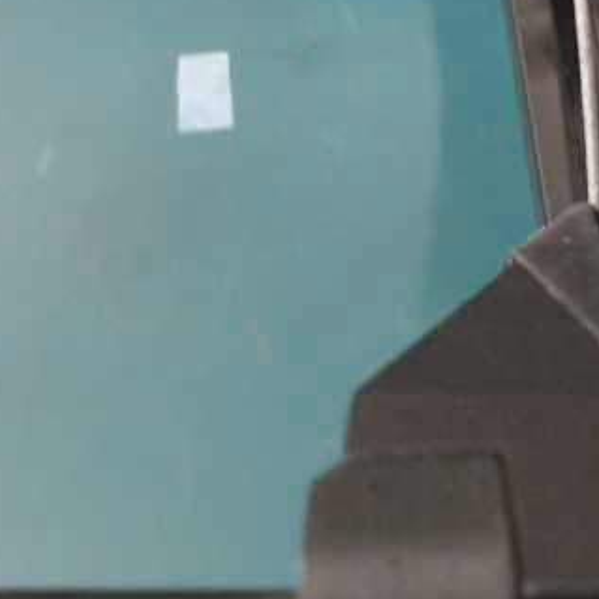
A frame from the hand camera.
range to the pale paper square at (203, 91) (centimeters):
23.9
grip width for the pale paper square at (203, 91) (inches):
0.4
